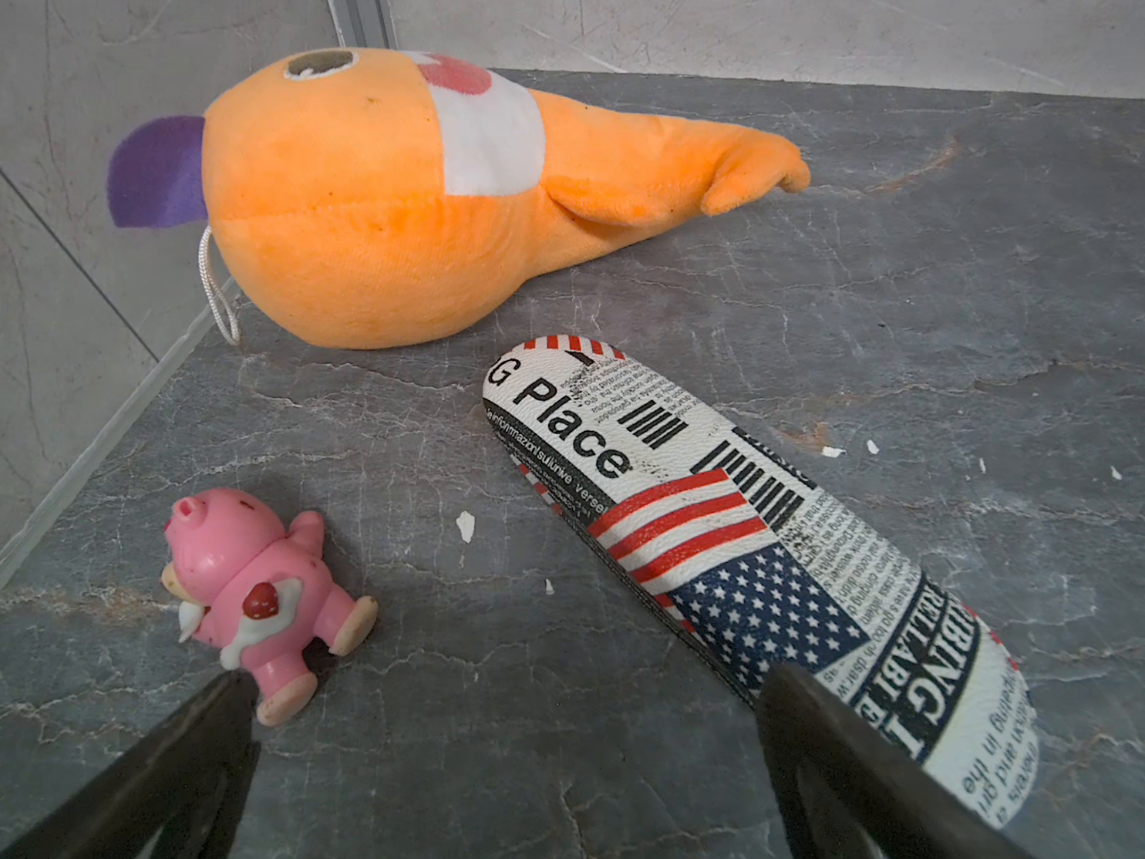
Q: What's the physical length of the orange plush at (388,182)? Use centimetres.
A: about 21.6 centimetres
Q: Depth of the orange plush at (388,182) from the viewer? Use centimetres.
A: about 14.9 centimetres
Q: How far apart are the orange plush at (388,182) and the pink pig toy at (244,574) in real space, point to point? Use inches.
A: about 4.3 inches
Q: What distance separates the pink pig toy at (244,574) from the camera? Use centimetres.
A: about 13.8 centimetres
